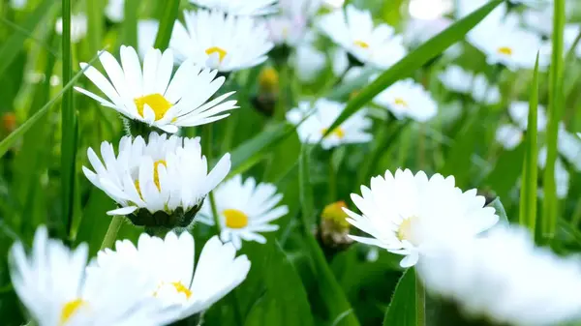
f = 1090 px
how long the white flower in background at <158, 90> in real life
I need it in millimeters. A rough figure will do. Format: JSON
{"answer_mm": 25}
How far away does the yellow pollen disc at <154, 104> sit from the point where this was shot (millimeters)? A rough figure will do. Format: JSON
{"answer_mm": 171}
